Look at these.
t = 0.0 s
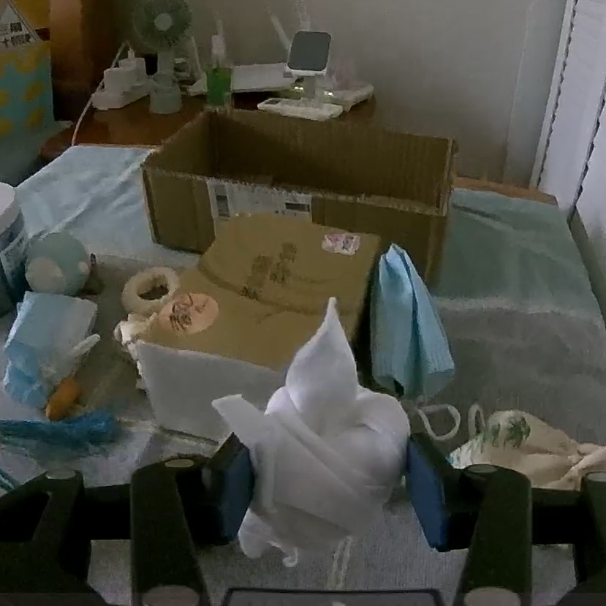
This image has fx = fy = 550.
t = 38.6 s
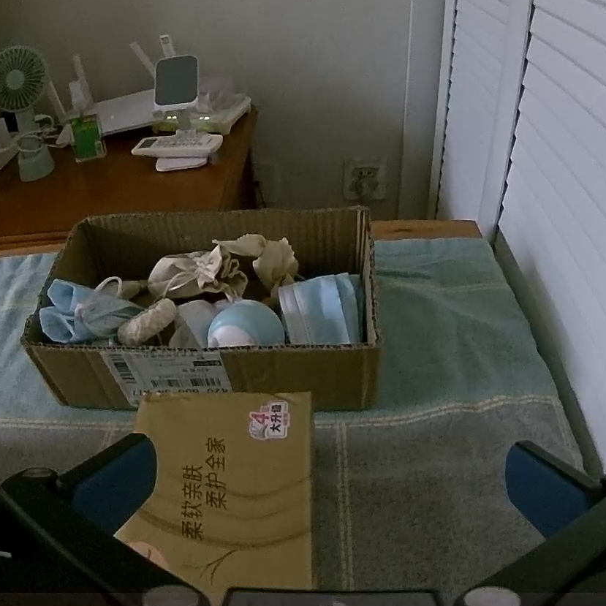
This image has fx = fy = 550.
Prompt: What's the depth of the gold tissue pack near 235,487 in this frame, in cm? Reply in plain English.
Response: The camera is separated from the gold tissue pack near 235,487 by 24.5 cm.

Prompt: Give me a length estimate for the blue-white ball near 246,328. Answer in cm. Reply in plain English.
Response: Judging from the image, the blue-white ball near 246,328 is about 4.4 cm long.

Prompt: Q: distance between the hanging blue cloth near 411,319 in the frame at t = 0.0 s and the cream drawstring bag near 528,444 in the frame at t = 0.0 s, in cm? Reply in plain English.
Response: The direct distance between the hanging blue cloth near 411,319 in the frame at t = 0.0 s and the cream drawstring bag near 528,444 in the frame at t = 0.0 s works out to 9.2 cm.

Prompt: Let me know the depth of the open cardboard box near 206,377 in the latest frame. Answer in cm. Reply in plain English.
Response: The z-distance from the camera to the open cardboard box near 206,377 in the latest frame is 32.6 cm.

